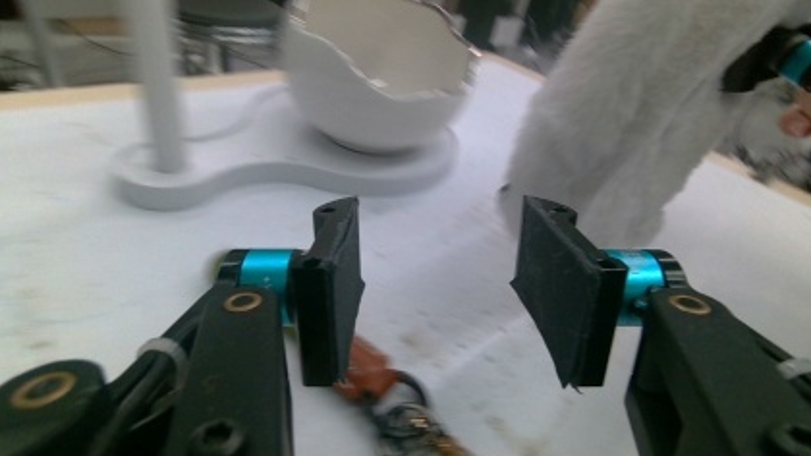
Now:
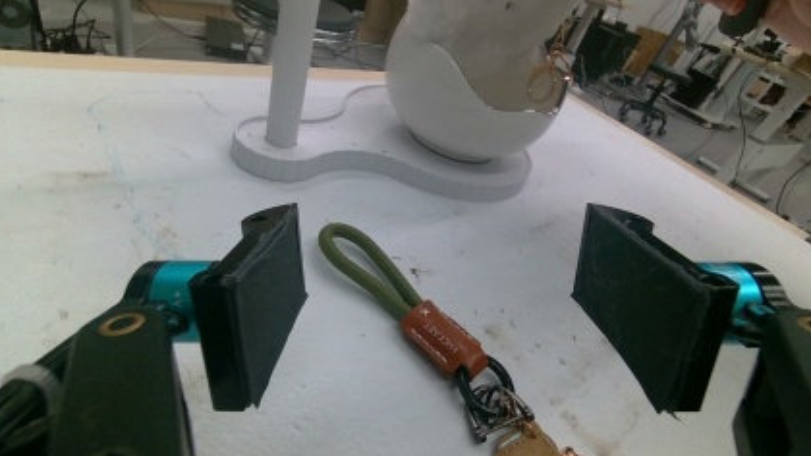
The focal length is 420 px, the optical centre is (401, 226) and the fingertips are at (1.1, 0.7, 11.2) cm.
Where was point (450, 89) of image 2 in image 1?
[344, 82]
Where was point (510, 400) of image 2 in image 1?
[425, 418]
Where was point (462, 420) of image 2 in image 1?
[371, 449]
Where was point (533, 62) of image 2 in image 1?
[438, 38]
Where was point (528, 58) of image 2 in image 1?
[430, 35]
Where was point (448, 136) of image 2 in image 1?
[356, 131]
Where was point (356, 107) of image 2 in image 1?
[265, 113]
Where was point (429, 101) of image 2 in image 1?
[327, 97]
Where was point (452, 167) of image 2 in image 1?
[370, 163]
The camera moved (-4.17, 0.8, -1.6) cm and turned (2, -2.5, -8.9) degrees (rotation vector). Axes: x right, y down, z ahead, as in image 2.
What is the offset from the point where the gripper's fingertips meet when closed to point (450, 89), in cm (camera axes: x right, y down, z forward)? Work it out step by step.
In image 1: (344, 82)
Lens distortion: small
Without the rotation = (344, 82) rotated by (-2, 2.5, 8.9) degrees = (384, 93)
Parallax in x = 384 - 450 = -66 px
Pixels from centre = 384 - 401 = -17 px
Depth = (focal length * move right - pixels from centre * move ahead) / parallax = (420 * (-4.17) - (-17) * (-1.6)) / (-66) = (-1751.4 - 27.2) / (-66) = -1778.6 / (-66) = 26.9 cm
Right of the camera = (x - centre x) * depth / focal length = (450 - 401) * 26.9 / 420 = 3.1 cm
Down from the camera = (y - centre y) * depth / focal length = (89 - 226) * 26.9 / 420 = -8.8 cm
From the fingertips = (right, down, depth) - fingertips = (3.1, -8.8, 26.9) - (1.1, 0.7, 11.2) = (2.0, -9.5, 15.7) cm
Is that point where the fingertips would close? no
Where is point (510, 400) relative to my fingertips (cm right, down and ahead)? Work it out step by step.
In image 1: (425, 418)
Lens distortion: small
Without the rotation = (425, 418) rotated by (-2, 2.5, 8.9) degrees = (412, 439)
Parallax in x = 412 - 510 = -98 px
Pixels from centre = 412 - 401 = 11 px
Depth = (focal length * move right - pixels from centre * move ahead) / parallax = (420 * (-4.17) - 11 * (-1.6)) / (-98) = (-1751.4 - (-17.6)) / (-98) = -1733.8 / (-98) = 17.7 cm
Right of the camera = (x - centre x) * depth / focal length = (510 - 401) * 17.7 / 420 = 4.6 cm
Down from the camera = (y - centre y) * depth / focal length = (400 - 226) * 17.7 / 420 = 7.3 cm
From the fingertips = (right, down, depth) - fingertips = (4.6, 7.3, 17.7) - (1.1, 0.7, 11.2) = (3.5, 6.6, 6.5) cm
Is that point where the fingertips would close? no
